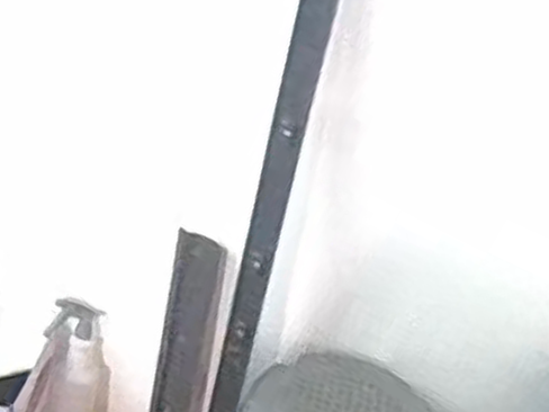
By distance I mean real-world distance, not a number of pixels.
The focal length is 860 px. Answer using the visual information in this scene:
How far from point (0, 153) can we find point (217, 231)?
441mm

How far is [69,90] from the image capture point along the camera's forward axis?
1.58 metres

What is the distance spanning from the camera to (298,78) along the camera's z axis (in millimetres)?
1199

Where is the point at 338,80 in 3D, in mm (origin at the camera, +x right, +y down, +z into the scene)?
(83, -169, 1232)

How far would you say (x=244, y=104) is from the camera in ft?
5.48

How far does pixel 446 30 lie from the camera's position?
1.62 metres

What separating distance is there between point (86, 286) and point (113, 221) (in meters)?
0.14

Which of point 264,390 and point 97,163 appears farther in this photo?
point 97,163

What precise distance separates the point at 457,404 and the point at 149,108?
781 millimetres

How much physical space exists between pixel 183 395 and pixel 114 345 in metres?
0.20

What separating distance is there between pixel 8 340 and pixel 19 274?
0.17m

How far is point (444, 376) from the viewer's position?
5.130ft

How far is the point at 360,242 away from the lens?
4.952 feet

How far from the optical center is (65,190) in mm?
1635

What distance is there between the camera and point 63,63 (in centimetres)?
156.7

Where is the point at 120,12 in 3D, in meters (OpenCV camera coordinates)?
(-0.281, -0.348, 1.593)

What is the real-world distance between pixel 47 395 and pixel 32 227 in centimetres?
32.3

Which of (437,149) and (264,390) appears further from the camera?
(437,149)

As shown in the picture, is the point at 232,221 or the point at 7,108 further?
the point at 232,221

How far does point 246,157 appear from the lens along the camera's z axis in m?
1.69

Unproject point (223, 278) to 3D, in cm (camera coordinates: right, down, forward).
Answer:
(-8.7, 12.2, 145.7)
